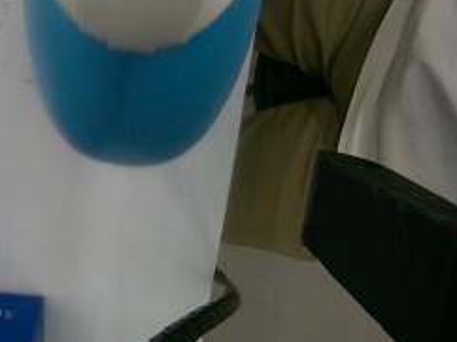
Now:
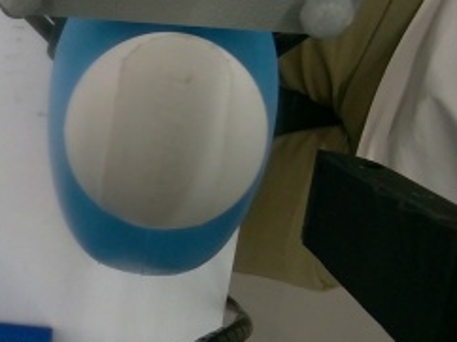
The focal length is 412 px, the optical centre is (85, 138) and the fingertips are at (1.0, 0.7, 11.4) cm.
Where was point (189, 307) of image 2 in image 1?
[180, 279]
